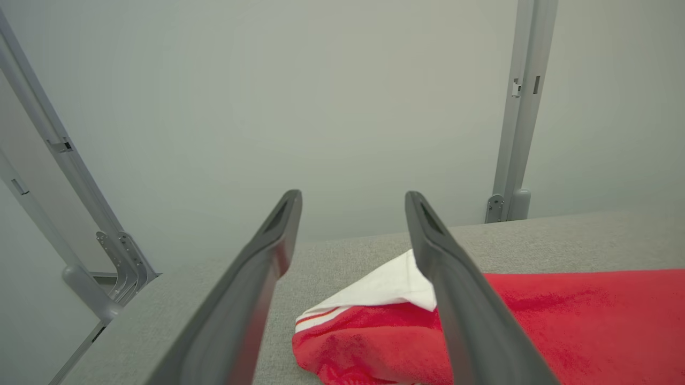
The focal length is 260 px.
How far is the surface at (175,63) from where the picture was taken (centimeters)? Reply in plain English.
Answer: Along the camera's viewing axis, the surface at (175,63) is 49.8 centimeters out.
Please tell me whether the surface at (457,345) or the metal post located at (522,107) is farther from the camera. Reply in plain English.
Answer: From the camera's viewpoint, the farther of the surface at (457,345) and the metal post located at (522,107) is the metal post located at (522,107).
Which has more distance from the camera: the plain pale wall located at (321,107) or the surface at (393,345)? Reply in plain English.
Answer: Of the surface at (393,345) and the plain pale wall located at (321,107), the more remote from the camera is the plain pale wall located at (321,107).
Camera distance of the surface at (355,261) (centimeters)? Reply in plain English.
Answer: Measured from the camera, the surface at (355,261) is 31.0 centimeters away.
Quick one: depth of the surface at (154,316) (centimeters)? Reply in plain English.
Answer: The range from the camera to the surface at (154,316) is 28.5 centimeters.
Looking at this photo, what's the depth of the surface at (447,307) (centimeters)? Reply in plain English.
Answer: The range from the camera to the surface at (447,307) is 6.9 centimeters.
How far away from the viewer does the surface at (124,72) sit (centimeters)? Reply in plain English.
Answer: The picture puts the surface at (124,72) at a depth of 50.5 centimeters.
